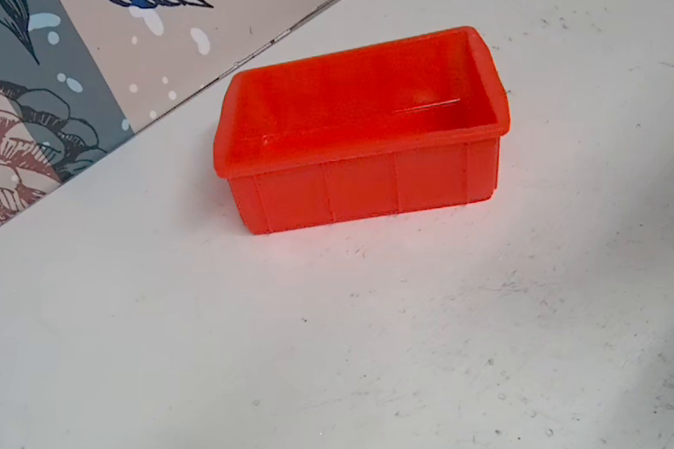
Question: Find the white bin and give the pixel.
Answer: White bin not visible.

Question: At which pixel can you see the red-orange bin, and how far away, in centimeters?
Answer: <359, 109>, 48.6 cm

